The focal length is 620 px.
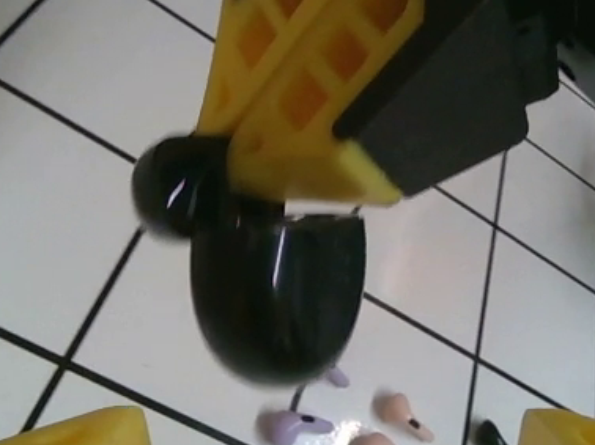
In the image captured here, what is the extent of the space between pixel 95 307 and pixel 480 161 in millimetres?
186

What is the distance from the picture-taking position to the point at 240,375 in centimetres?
11.0

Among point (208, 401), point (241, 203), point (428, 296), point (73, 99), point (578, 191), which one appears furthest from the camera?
point (578, 191)

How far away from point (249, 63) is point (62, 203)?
179 mm

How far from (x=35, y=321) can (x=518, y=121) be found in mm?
204

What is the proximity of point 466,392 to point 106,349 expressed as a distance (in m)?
0.196

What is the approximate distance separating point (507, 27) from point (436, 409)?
0.264 m

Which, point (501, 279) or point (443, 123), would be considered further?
point (501, 279)

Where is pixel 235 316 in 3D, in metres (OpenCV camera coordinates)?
(-0.010, 0.015, 0.102)

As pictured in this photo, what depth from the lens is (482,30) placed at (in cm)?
10.1

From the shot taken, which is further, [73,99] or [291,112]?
[73,99]

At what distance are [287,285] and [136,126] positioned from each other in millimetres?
233

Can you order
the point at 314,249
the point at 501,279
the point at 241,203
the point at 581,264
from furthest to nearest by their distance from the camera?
the point at 581,264 > the point at 501,279 > the point at 241,203 > the point at 314,249

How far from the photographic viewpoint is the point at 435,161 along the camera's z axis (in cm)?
13.1

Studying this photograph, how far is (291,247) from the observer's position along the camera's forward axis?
103 mm

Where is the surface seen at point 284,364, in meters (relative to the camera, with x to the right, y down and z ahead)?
(-0.002, 0.024, 0.106)

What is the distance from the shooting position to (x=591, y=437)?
80mm

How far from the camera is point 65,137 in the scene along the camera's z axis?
0.293 meters

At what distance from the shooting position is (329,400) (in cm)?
30.2

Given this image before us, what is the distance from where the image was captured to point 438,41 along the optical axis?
9.9cm

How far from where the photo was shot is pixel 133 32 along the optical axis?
0.337 meters

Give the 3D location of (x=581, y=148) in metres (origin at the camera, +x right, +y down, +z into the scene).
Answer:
(0.238, -0.062, 0.509)

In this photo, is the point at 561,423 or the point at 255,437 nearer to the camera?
the point at 561,423
